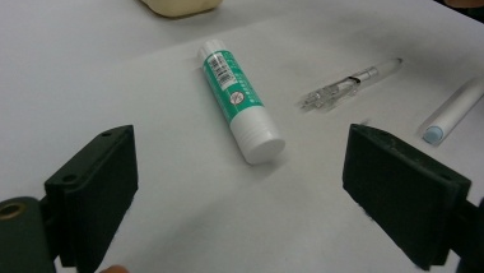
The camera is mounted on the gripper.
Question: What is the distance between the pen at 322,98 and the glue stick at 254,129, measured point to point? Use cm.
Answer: 8.6 centimetres.

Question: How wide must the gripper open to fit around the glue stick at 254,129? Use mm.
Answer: 25 millimetres.

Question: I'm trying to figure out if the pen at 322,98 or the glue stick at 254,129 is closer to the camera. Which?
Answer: The glue stick.

